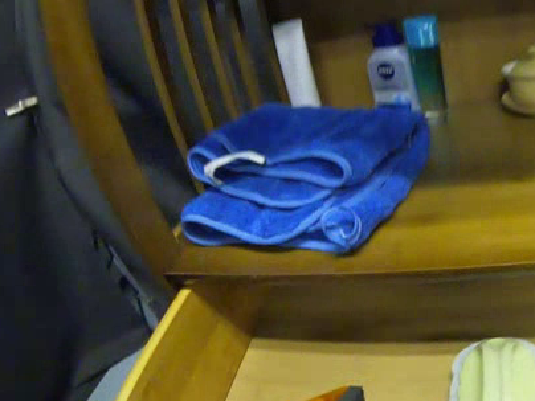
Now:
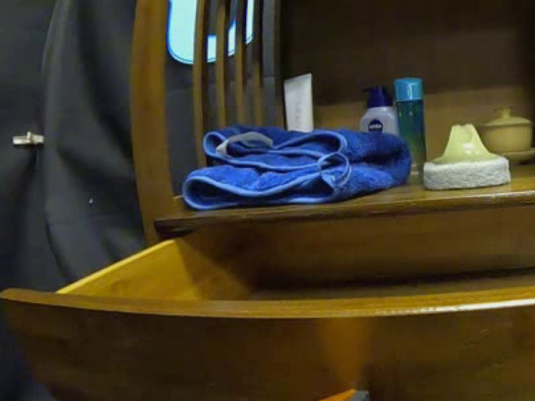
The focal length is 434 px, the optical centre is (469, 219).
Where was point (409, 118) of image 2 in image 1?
[425, 70]
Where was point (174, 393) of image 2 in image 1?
out of view
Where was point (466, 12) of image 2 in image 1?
out of view
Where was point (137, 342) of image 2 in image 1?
moved
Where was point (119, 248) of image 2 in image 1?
hidden
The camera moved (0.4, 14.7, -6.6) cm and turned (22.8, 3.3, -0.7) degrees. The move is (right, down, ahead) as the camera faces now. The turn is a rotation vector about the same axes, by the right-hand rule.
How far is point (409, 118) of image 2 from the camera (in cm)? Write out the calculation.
Match in image 1: (425, 70)
Lens distortion: too large to triangulate
Depth by eye ~ 54.7 cm
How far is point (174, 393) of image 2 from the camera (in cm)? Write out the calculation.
Match in image 1: out of view, so can't triangulate
Depth by eye ~ 13.3 cm
